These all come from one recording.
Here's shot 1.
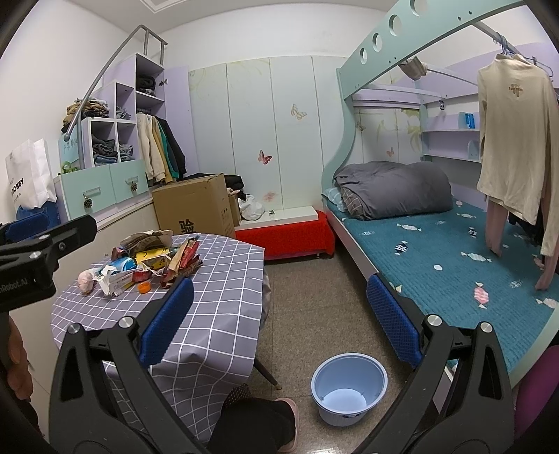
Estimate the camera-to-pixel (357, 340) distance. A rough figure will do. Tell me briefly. 0.9 metres or so.
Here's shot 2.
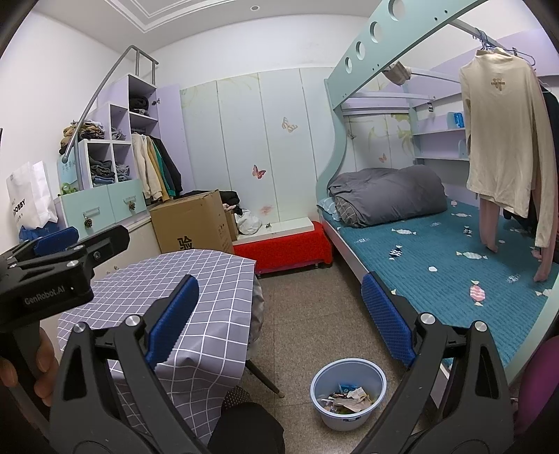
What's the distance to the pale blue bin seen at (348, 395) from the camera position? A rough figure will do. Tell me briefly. Estimated at 0.6 metres.
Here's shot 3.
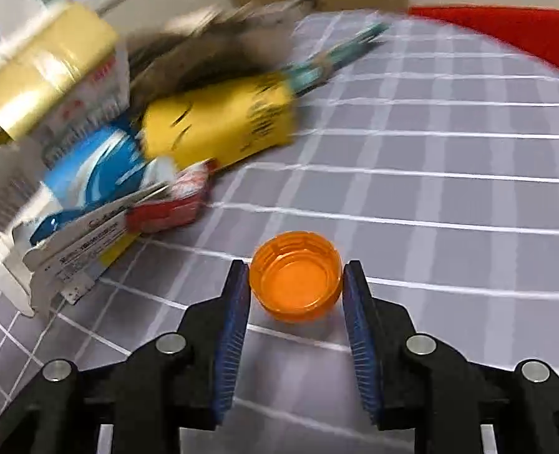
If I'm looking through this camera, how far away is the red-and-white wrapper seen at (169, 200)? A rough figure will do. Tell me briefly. Looks like 0.2 metres.
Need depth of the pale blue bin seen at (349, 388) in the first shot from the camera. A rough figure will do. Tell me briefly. Its depth is about 0.6 metres.
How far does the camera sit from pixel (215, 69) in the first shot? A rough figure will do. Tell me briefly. The camera is 1.6 metres from pixel (215, 69) in the first shot.
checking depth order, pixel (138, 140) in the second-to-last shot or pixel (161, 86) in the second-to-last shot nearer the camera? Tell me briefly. Pixel (138, 140) in the second-to-last shot is closer to the camera.
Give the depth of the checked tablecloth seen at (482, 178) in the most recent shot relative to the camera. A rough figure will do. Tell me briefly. 0.2 metres from the camera.
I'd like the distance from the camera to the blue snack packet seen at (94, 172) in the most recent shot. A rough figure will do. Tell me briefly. I'd say 0.2 metres.
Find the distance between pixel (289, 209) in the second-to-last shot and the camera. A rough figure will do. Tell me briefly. Approximately 2.0 metres.
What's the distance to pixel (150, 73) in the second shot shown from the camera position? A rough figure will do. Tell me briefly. Somewhere near 1.6 metres.
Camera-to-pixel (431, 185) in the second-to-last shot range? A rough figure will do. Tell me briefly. Looks like 1.3 metres.
